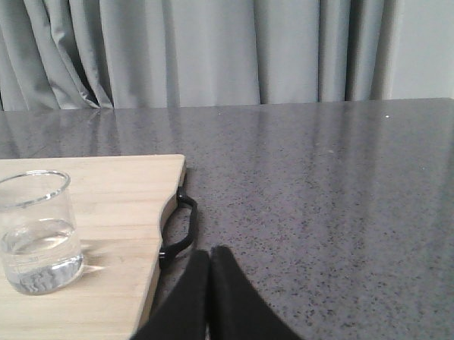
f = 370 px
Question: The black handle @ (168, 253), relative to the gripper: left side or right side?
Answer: Left.

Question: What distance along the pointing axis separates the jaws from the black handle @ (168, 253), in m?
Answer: 0.128 m.

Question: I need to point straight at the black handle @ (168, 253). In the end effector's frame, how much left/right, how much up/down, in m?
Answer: 0.031 m left, then 0.074 m down.

